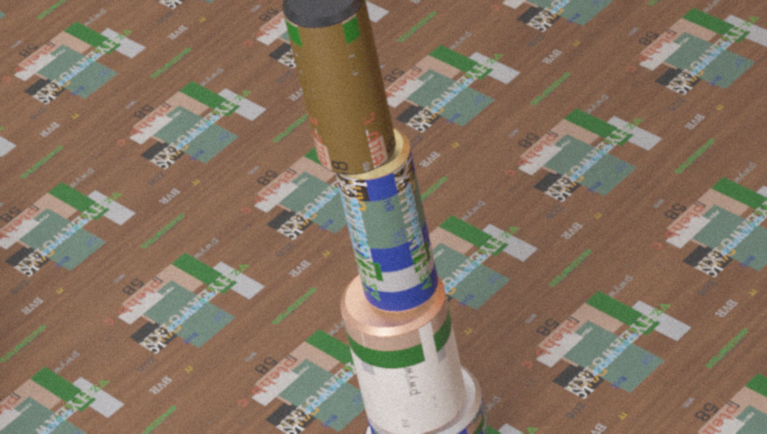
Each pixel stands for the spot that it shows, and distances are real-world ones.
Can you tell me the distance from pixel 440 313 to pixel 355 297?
0.062m

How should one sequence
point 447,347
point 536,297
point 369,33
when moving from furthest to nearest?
1. point 536,297
2. point 447,347
3. point 369,33

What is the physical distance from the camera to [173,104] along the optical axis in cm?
241.0

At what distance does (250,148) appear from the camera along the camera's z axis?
7.704 ft

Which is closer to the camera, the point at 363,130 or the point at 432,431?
the point at 363,130

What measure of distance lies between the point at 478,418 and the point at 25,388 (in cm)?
39.8

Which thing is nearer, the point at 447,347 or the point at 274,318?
the point at 447,347

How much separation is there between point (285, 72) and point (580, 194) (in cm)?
32.3

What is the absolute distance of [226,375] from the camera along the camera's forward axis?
215.2cm

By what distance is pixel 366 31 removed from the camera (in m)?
1.754

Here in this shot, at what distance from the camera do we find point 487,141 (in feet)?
7.560

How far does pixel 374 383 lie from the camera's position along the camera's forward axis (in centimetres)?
194.3

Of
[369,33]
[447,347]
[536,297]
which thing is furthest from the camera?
[536,297]

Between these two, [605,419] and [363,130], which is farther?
[605,419]

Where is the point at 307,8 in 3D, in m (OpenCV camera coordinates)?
(-0.048, -0.132, 1.740)

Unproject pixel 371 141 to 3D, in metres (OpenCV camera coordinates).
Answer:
(-0.008, -0.049, 1.800)

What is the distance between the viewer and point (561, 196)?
2239mm

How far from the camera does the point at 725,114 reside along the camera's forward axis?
89.76 inches

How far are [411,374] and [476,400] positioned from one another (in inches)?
3.23

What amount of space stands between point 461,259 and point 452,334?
26.3 cm

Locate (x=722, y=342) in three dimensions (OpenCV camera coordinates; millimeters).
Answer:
(257, 95, 2090)

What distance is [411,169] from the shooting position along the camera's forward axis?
1.840m

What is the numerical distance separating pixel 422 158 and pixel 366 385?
38.9cm
